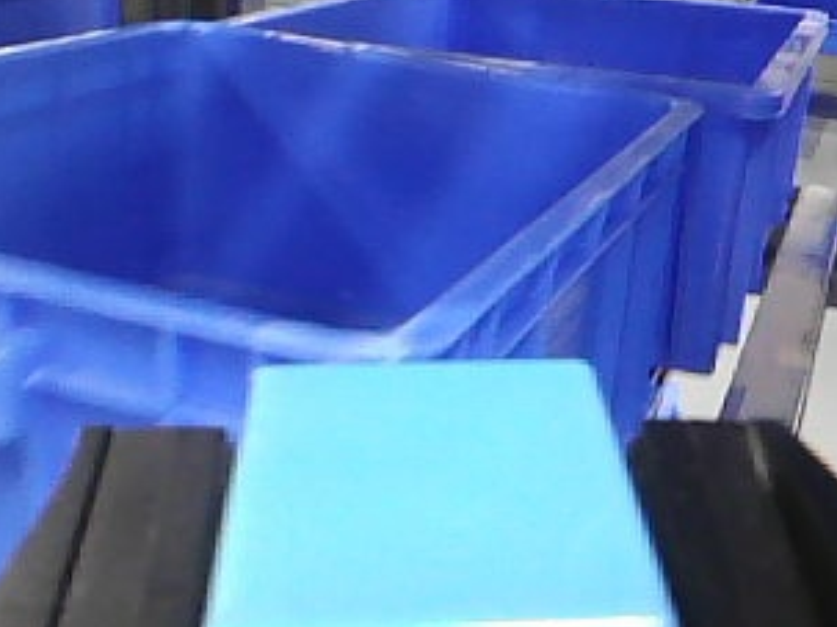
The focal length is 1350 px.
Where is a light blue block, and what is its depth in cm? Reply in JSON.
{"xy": [440, 578], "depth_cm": 8.8}
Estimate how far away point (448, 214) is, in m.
0.741
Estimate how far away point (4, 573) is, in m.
0.093
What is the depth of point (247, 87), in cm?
77.1
